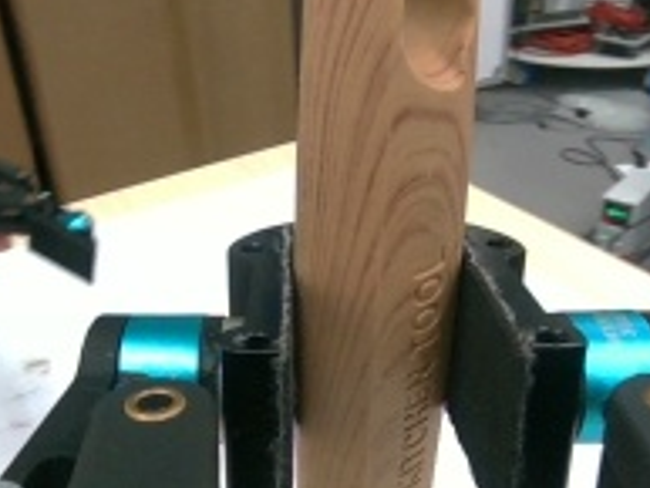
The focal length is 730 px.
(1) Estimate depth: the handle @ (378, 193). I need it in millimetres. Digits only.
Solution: 87
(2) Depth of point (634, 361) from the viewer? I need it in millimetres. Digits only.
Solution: 80
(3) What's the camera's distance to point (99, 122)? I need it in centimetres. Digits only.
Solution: 189.1
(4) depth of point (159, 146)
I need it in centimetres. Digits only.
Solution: 200.9
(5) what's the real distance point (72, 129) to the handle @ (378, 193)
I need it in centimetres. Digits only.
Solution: 191.1
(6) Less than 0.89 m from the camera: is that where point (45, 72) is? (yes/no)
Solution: No.
